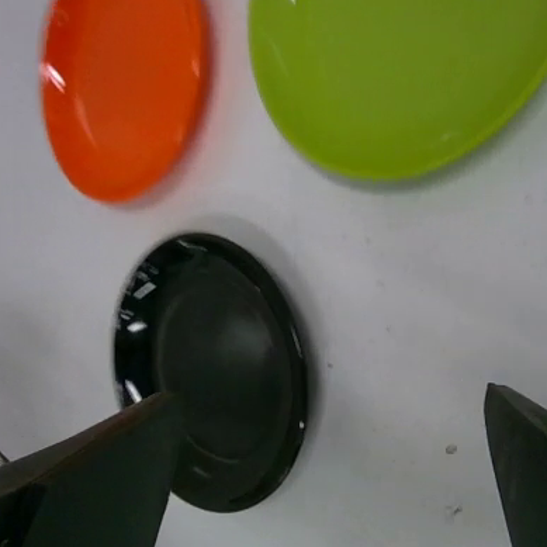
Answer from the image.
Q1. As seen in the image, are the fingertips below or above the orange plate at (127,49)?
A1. below

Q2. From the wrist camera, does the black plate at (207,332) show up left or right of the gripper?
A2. left

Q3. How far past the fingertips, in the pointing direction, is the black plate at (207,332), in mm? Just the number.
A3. 110

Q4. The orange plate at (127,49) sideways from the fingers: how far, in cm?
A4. 12.4 to the left

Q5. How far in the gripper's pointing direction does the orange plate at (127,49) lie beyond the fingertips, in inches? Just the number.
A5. 9.7

